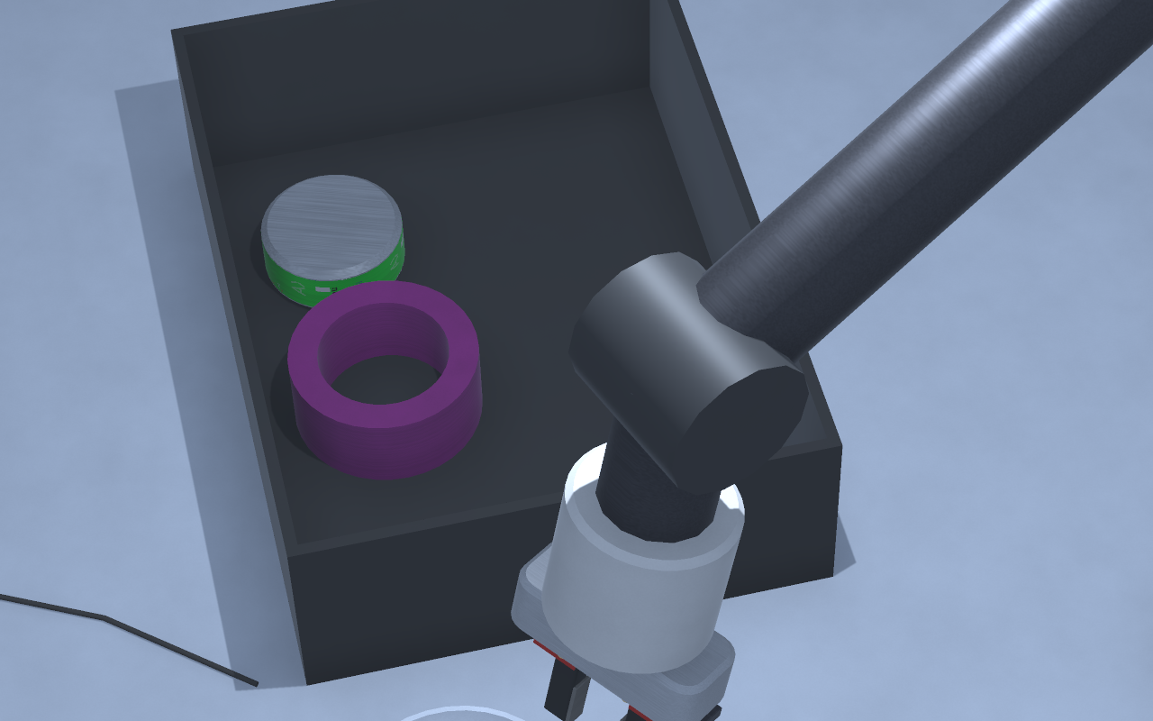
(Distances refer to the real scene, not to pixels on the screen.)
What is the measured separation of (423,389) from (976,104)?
0.722 meters

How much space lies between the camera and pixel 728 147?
6.030 feet

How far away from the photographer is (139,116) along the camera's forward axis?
202.9 cm

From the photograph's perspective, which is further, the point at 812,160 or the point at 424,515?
the point at 812,160

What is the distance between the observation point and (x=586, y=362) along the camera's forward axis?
1230 mm

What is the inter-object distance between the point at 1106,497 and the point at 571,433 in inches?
12.17

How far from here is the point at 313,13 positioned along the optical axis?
1916mm

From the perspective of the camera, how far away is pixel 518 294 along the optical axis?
6.314 feet

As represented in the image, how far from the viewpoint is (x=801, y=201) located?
1219 mm

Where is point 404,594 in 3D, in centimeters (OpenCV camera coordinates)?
(-9.2, 12.5, 170.9)

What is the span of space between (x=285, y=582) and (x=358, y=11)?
0.370 meters

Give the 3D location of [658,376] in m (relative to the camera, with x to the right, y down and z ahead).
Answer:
(0.031, 0.006, 1.201)

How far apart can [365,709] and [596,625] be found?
48.1 centimetres

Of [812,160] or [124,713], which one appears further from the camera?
[812,160]

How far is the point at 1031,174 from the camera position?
1982 mm

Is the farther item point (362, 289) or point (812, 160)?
point (812, 160)

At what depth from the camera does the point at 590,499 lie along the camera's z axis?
1273 mm

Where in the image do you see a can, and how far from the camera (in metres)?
[331,237], 1.910 metres
